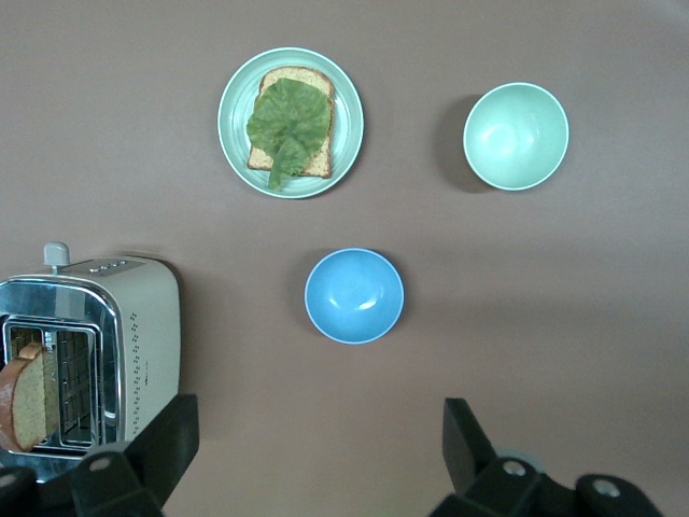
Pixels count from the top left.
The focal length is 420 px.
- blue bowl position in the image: 354,296
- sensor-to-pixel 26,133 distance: 0.60 metres
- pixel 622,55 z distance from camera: 0.57 metres
